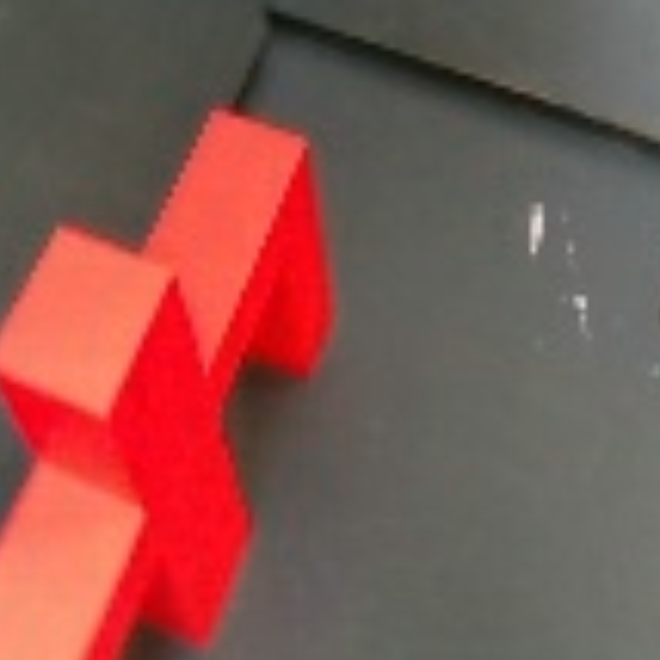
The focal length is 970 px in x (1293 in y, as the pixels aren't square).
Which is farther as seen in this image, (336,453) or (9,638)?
(336,453)

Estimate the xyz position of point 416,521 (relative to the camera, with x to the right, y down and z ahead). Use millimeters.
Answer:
(27, 44, 296)

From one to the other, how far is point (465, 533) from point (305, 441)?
56 millimetres

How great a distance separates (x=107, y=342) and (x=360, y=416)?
118mm

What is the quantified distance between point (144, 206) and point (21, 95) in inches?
1.91

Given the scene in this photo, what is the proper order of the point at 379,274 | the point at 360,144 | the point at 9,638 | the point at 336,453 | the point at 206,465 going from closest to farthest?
1. the point at 9,638
2. the point at 206,465
3. the point at 336,453
4. the point at 379,274
5. the point at 360,144

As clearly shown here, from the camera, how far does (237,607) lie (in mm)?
291

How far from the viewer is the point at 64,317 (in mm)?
217

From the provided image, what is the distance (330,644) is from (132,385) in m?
0.10

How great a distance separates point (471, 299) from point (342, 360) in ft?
0.15

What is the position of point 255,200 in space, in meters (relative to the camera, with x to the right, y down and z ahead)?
(-0.020, -0.027, 0.269)

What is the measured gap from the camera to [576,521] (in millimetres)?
290

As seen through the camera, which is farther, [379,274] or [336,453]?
[379,274]

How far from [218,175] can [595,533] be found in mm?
136

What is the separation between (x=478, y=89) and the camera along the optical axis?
36.9cm

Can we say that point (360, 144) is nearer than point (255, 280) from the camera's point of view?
No

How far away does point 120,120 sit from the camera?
1.108 ft

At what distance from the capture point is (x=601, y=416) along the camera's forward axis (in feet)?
1.00

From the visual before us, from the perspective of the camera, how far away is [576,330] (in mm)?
319

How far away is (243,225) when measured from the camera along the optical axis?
10.46 inches

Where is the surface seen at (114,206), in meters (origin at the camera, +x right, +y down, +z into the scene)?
(-0.072, -0.031, 0.332)

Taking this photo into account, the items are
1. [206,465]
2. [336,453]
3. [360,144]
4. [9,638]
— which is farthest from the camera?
[360,144]

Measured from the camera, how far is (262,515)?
0.996ft
